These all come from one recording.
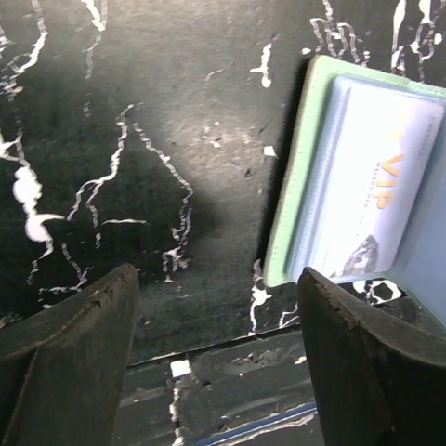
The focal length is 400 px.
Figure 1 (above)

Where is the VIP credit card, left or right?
Right
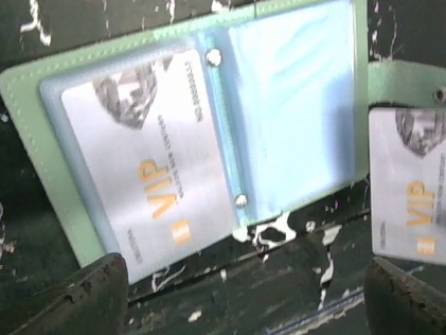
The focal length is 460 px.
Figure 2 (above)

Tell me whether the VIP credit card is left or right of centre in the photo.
Right
